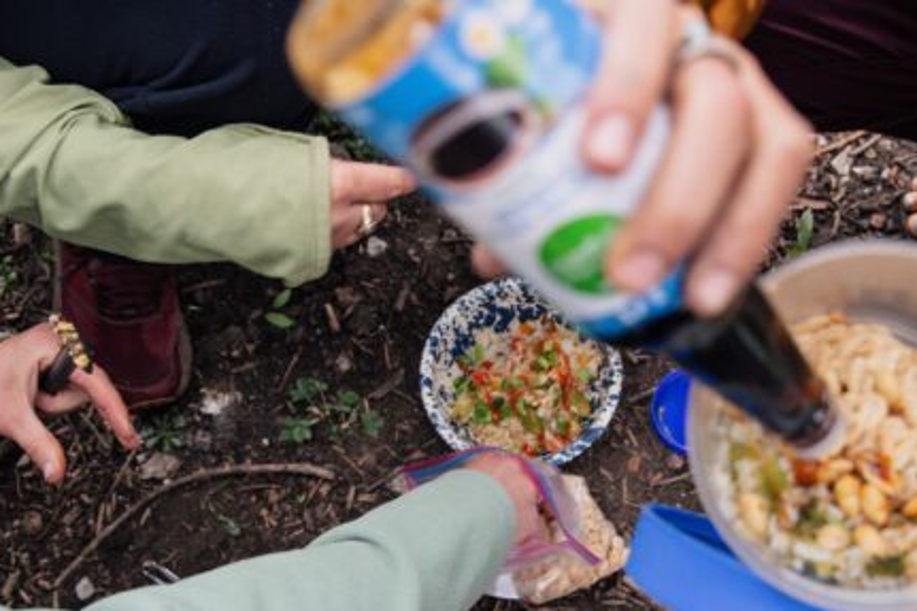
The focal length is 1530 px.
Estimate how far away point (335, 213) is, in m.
0.850
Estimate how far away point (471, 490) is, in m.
0.877
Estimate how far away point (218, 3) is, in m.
0.898
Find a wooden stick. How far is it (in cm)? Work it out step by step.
Position in the image: (184, 484)
Opposite edges: (52, 584), (328, 469)
Apparent span = sqrt((328 - 52)^2 + (584 - 469)^2) = 299 px
True span: about 20.7 cm
Depth = focal length * true span / apparent span = 1530 * 20.7 / 299 = 105.9 cm
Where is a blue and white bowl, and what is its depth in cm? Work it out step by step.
Position in the image: (498, 320)
Opposite edges: (428, 335), (618, 403)
Apparent span = sqrt((618 - 428)^2 + (403 - 335)^2) = 202 px
True span: about 13.5 cm
Depth = focal length * true span / apparent span = 1530 * 13.5 / 202 = 102.3 cm
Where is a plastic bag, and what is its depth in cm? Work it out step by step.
Position in the image: (552, 548)
Opposite edges: (435, 458), (607, 573)
Apparent span = sqrt((607 - 435)^2 + (573 - 458)^2) = 207 px
True span: about 13.5 cm
Depth = focal length * true span / apparent span = 1530 * 13.5 / 207 = 99.8 cm
